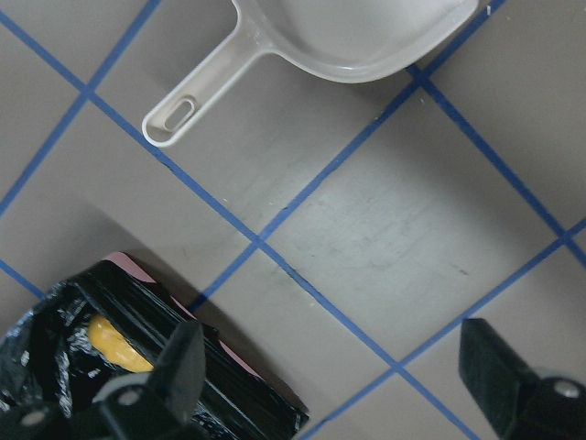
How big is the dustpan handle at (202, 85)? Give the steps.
Real size ~ 15.2 cm
Opposite edges: (148, 140), (258, 29)
Size in pixels = sqrt((258 - 148)**2 + (140 - 29)**2) = 156 px
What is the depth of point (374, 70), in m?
0.421
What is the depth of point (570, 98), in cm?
41.9
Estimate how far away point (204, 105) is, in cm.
38.8
